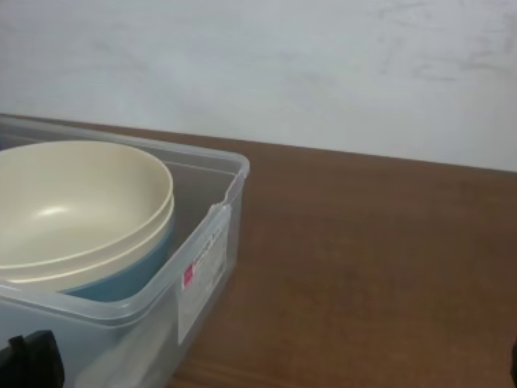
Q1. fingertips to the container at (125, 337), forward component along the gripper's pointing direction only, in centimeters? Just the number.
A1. 10.1

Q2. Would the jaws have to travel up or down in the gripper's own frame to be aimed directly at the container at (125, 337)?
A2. down

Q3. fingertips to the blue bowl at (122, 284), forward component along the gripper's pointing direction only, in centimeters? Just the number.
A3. 16.1

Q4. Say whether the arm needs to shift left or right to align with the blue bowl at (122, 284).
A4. left

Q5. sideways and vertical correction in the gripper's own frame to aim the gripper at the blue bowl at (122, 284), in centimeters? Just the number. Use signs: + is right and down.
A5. [-9.9, 10.1]

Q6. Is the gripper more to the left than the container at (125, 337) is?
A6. No.

